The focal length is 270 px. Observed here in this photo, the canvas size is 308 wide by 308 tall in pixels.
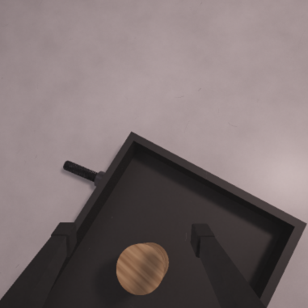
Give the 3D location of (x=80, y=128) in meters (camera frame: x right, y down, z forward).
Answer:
(-0.091, -0.031, 0.331)

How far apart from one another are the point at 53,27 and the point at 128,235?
308 mm

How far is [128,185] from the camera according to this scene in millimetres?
299

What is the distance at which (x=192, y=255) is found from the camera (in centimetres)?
26.9

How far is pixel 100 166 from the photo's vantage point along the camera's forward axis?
313mm

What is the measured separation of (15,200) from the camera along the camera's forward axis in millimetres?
313

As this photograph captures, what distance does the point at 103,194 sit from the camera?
0.280 m

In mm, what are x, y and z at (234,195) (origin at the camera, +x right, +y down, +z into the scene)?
(77, 40, 258)

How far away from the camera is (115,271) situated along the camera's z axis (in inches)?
10.75

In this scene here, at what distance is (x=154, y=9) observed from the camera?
0.372m

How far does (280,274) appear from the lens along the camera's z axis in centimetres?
22.9
